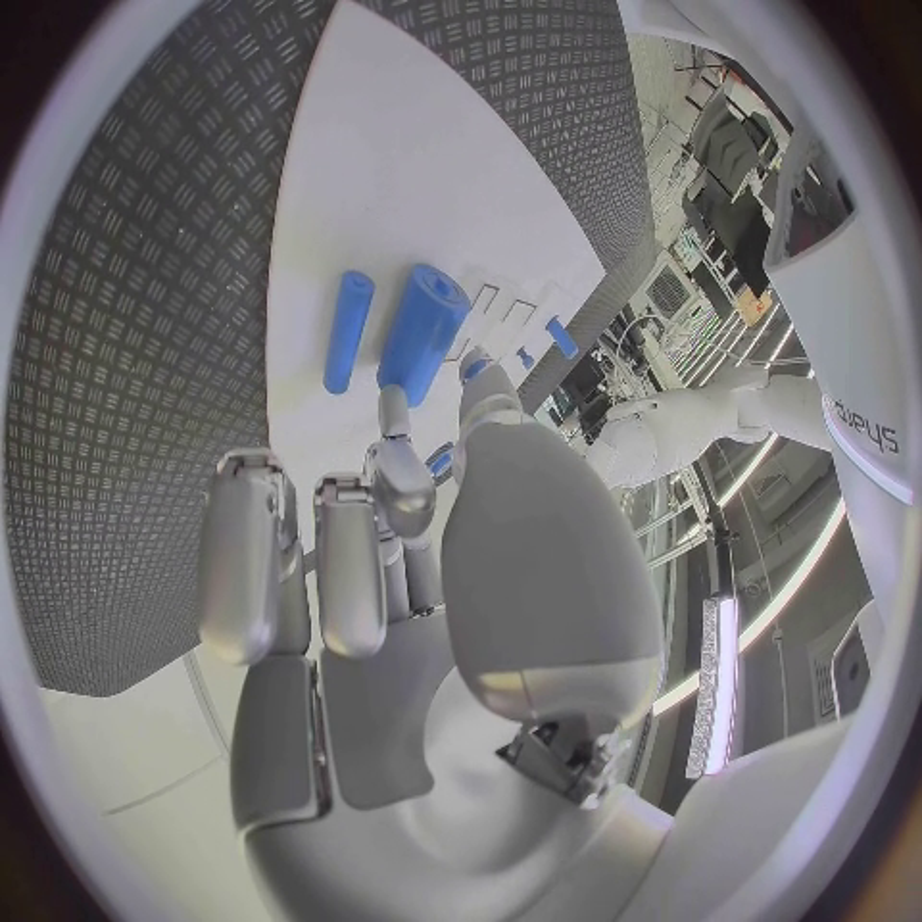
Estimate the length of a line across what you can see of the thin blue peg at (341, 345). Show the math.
True size ≈ 5.5 cm
Opposite edges: (330, 392), (360, 272)
Size in the image = √((360 - 330)² + (392 - 272)²) = 124 px
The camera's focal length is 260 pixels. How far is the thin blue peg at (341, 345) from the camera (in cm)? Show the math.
Depth = focal length × true size / size in the image = 260 × 5.5 / 124 = 11.5 cm
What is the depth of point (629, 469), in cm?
36.7
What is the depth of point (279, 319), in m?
0.10
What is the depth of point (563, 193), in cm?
14.6
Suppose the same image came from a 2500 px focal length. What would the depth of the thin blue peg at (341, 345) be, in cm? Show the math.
Depth = focal length × true size / size in the image = 2500 × 5.5 / 124 = 110.9 cm
